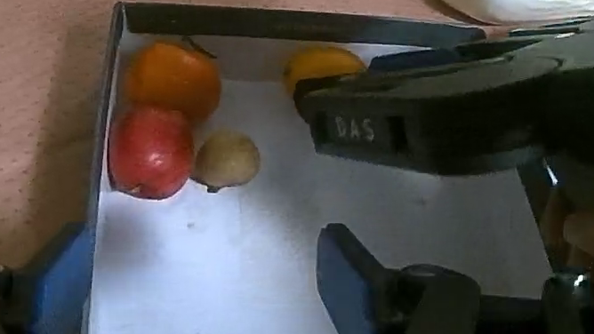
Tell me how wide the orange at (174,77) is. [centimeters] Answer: 2.6 centimeters
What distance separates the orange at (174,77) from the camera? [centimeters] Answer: 25.9 centimeters
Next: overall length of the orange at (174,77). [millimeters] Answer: 38 millimeters
